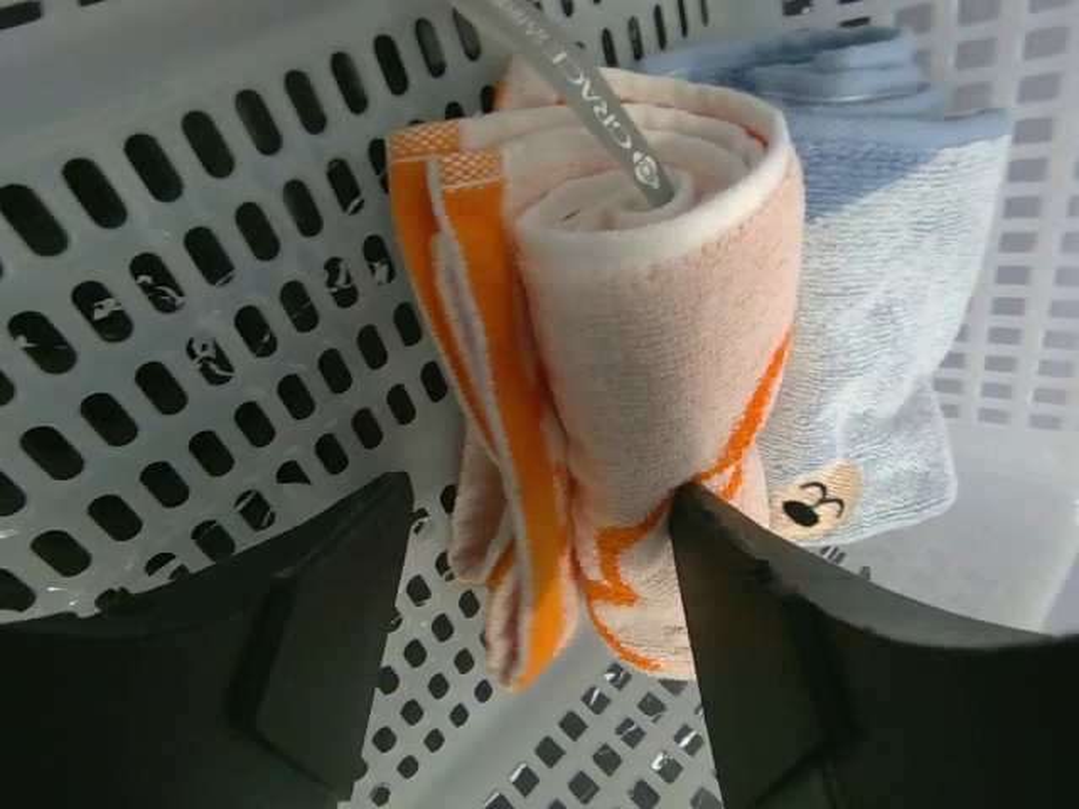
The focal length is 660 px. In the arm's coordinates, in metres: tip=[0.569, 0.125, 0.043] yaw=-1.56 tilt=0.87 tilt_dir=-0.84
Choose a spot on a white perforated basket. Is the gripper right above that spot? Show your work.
White perforated basket: at (220, 366)
Spot straight below the gripper: (533, 495)
Error right in the image: about -0.057 m
Error up in the image: about 0.036 m
Image right, in the arm's axes = (cos(yaw), sin(yaw)) = (cos(-1.56), sin(-1.56)) = (0.011, -1.000)
Image up, in the arm's axes = (-sin(yaw), cos(yaw)) = (1.000, 0.011)
Move = error right * image right + error up * image up = -0.057 * (0.011, -1.000) + 0.036 * (1.000, 0.011) = (0.035, 0.057) m
New position = tip + move = (0.569, 0.125) + (0.035, 0.057) = (0.604, 0.182) m
Distance to move = sqrt(0.035^2 + 0.057^2) = 0.067 m
Lined up (within 0.02 m)? 0.067 >= 0.02, so no
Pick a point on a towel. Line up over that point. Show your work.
Towel: at (612, 336)
Spot straight below the gripper: (533, 495)
Error right in the image: about -0.010 m, after correcting for the viewing angle (in raw pixels, the point is right of the landing spot)
Error up in the image: about 0.044 m
Image right, in the arm's axes = (cos(yaw), sin(yaw)) = (cos(-1.56), sin(-1.56)) = (0.011, -1.000)
Image up, in the arm's axes = (-sin(yaw), cos(yaw)) = (1.000, 0.011)
Move = error right * image right + error up * image up = -0.010 * (0.011, -1.000) + 0.044 * (1.000, 0.011) = (0.044, 0.010) m
New position = tip + move = (0.569, 0.125) + (0.044, 0.010) = (0.613, 0.135) m
Distance to move = sqrt(0.044^2 + 0.010^2) = 0.045 m
Lined up to begin with (within 0.02 m)? 0.045 >= 0.02, so no
